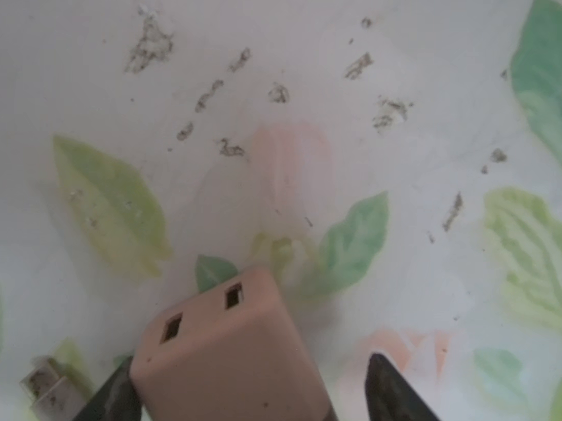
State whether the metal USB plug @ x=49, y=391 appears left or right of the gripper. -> left
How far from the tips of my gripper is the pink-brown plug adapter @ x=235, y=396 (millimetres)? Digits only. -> 13
